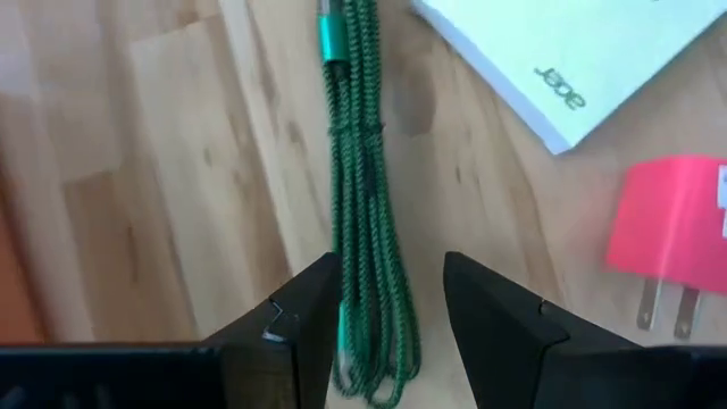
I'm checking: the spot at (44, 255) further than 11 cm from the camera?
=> yep
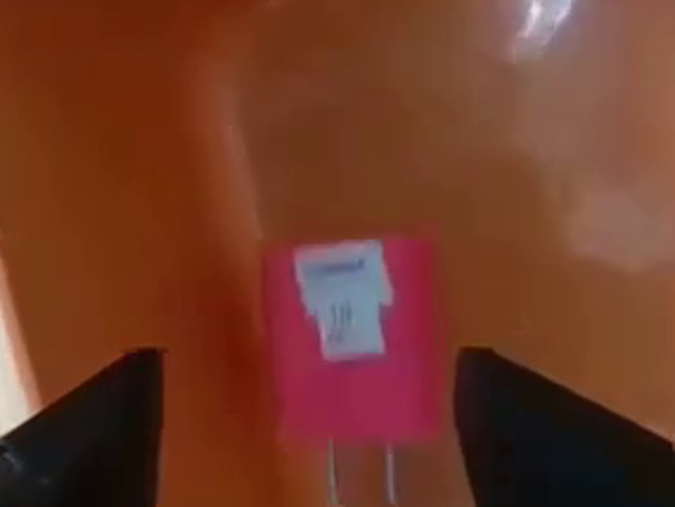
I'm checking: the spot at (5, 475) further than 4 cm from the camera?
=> yep
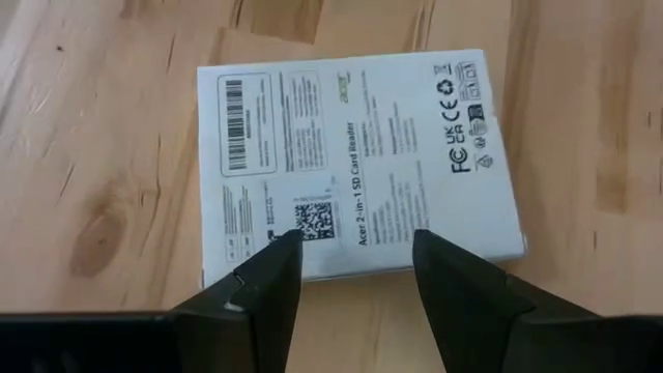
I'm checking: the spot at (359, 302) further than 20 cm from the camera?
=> nope
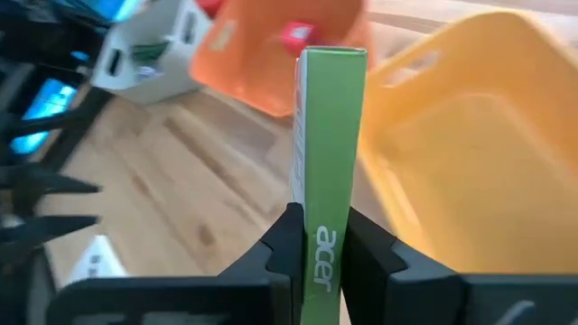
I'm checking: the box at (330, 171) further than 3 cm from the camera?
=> yep
